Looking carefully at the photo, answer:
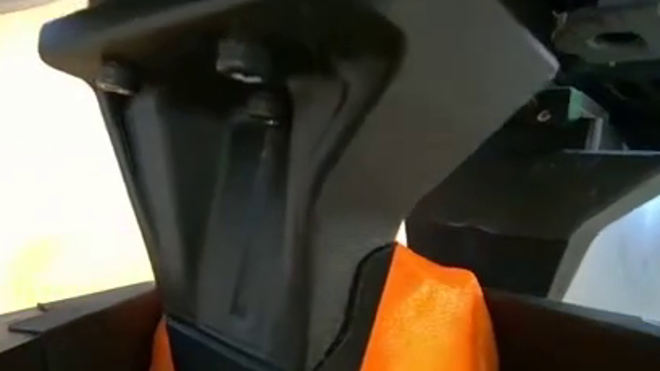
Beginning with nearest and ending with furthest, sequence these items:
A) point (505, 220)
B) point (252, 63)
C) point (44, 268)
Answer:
1. point (252, 63)
2. point (505, 220)
3. point (44, 268)

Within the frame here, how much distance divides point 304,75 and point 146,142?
0.027 metres

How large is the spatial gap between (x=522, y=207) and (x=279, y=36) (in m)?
0.096

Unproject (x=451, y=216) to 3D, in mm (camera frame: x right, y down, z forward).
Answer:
(32, 9, 144)

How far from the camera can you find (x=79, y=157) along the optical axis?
1.187 ft

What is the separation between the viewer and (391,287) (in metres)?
0.095

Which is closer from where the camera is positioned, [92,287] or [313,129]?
[313,129]

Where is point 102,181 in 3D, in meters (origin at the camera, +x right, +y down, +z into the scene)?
(-0.167, -0.003, 0.367)

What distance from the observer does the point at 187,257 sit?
0.079 meters

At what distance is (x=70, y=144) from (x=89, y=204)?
0.046m

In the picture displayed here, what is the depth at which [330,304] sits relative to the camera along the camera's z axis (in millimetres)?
75

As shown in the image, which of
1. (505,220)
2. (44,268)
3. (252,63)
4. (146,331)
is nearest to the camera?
(252,63)

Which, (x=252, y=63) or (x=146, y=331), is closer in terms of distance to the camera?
(x=252, y=63)

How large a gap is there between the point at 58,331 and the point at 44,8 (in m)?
0.390

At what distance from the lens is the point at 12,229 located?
1.047 ft

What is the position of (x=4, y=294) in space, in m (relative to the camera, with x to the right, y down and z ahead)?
(-0.206, 0.068, 0.305)

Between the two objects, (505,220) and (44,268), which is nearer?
(505,220)

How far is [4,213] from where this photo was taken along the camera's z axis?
31.9 centimetres

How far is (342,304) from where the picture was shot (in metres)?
0.076

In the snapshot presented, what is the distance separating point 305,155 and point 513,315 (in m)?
0.056

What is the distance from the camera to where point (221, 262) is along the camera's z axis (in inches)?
3.06

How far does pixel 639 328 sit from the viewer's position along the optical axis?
0.078 meters

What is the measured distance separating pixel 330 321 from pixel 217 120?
0.034 metres
